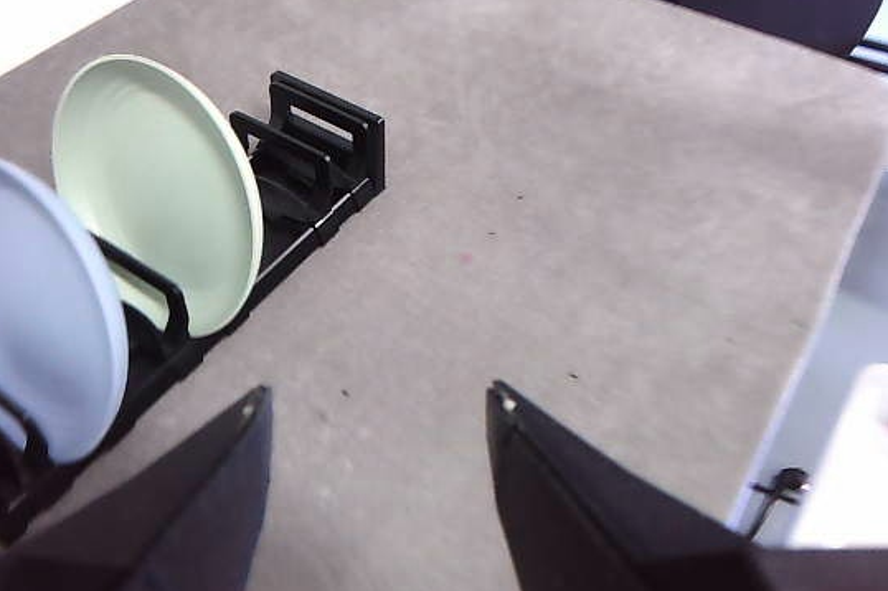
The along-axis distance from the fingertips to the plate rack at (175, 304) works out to 37.3 cm.
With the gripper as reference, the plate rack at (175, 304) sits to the left.
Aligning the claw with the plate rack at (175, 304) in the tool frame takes 14.3 cm left and 14.3 cm down.
